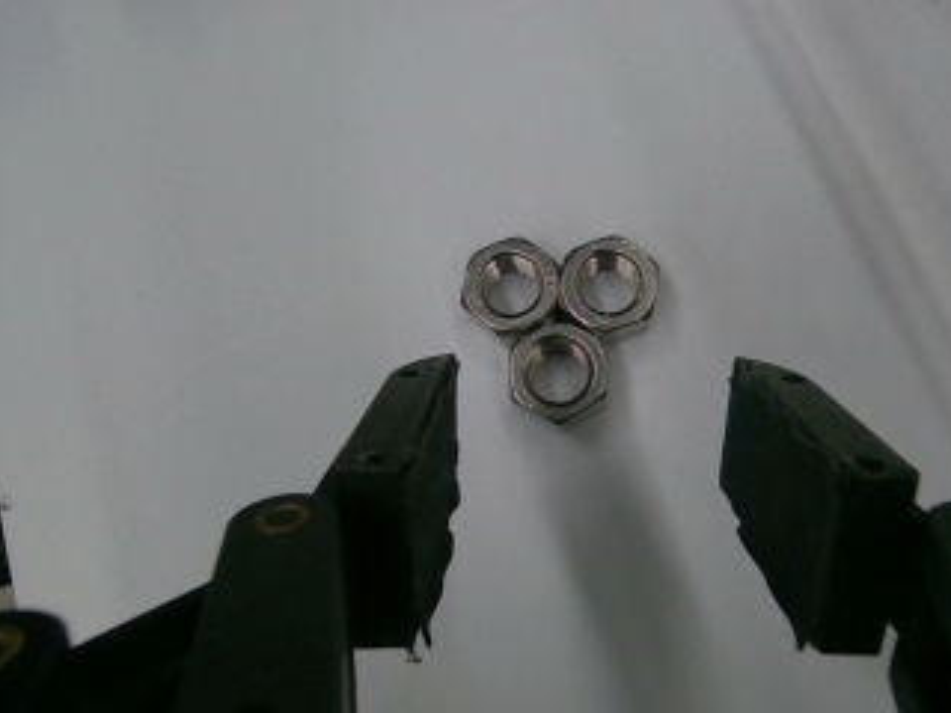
[INFO] breadth of the hex nut at (610, 254) (millimeters): 22
[INFO] distance from camera to the hex nut at (610, 254) (millimeters): 154
